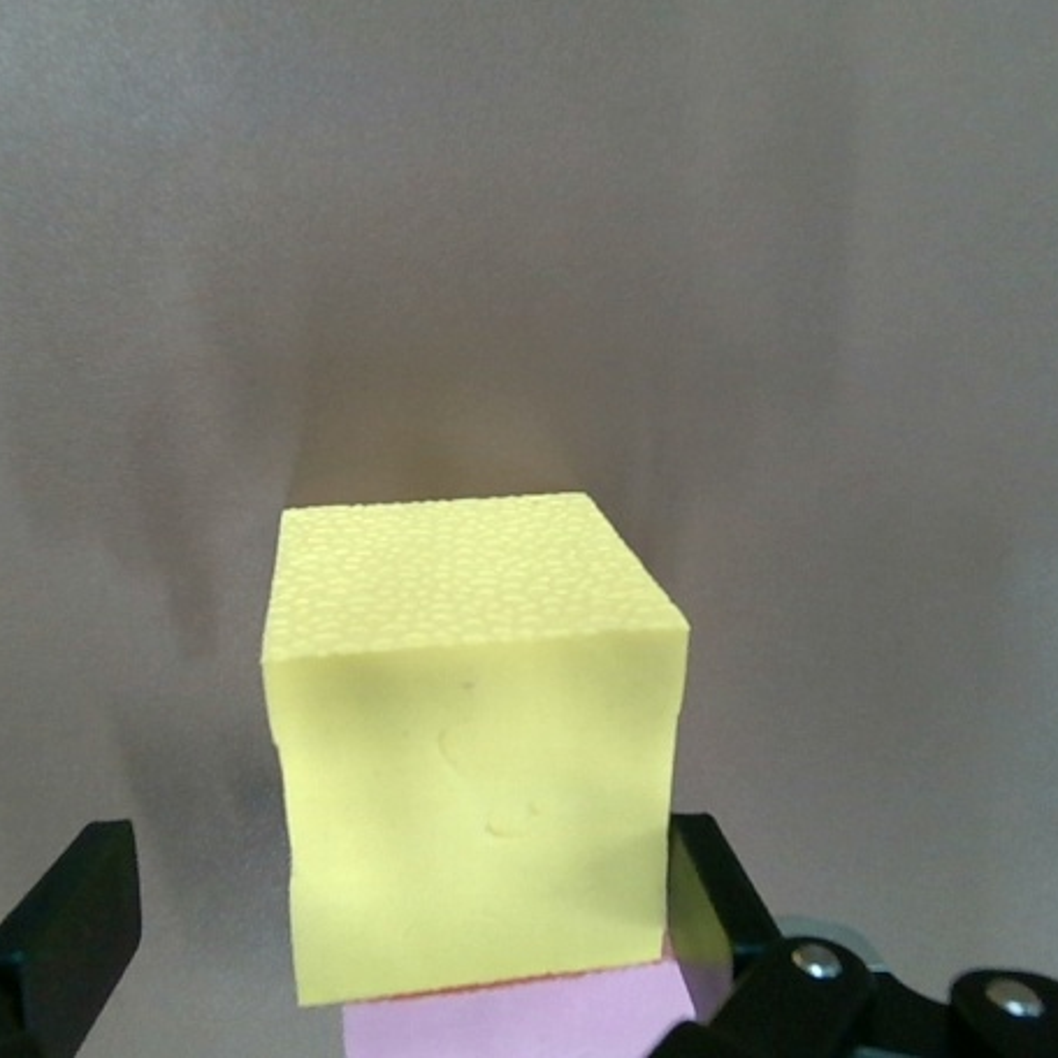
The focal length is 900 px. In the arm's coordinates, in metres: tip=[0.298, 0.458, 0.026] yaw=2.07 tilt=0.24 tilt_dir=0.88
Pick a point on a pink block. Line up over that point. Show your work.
Pink block: pixel (516, 1024)
Where the gripper would land: (403, 831)
Error right in the picture ≈ 0.017 m
Error up in the picture ≈ -0.024 m
Picture right, in the arm's axes = (cos(yaw), sin(yaw)) = (cos(2.07), sin(2.07)) = (-0.479, 0.878)
Picture up, in the arm's axes = (-sin(yaw), cos(yaw)) = (-0.878, -0.479)
Move = error right * picture right + error up * picture up = 0.017 * (-0.479, 0.878) + (-0.024) * (-0.878, -0.479) = (0.013, 0.026) m
Target = tip + move = (0.298, 0.458) + (0.013, 0.026) = (0.311, 0.484) m
Length of the move = sqrt(0.013^2 + 0.026^2) = 0.029 m
Lined up before the move (within 0.02 m)? 0.029 >= 0.02, so no
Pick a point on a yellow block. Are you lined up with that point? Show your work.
Yellow block: pixel (469, 736)
Where the gripper would land: (403, 831)
Error right in the picture ≈ 0.009 m
Error up in the picture ≈ 0.040 m
Picture right, in the arm's axes = (cos(yaw), sin(yaw)) = (cos(2.07), sin(2.07)) = (-0.479, 0.878)
Picture up, in the arm's axes = (-sin(yaw), cos(yaw)) = (-0.878, -0.479)
Move = error right * picture right + error up * picture up = 0.009 * (-0.479, 0.878) + 0.040 * (-0.878, -0.479) = (-0.039, -0.011) m
Target = tip + move = (0.298, 0.458) + (-0.039, -0.011) = (0.259, 0.447) m
Length of the move = sqrt((-0.039)^2 + (-0.011)^2) = 0.041 m
Lined up (within 0.02 m)? 0.041 >= 0.02, so no
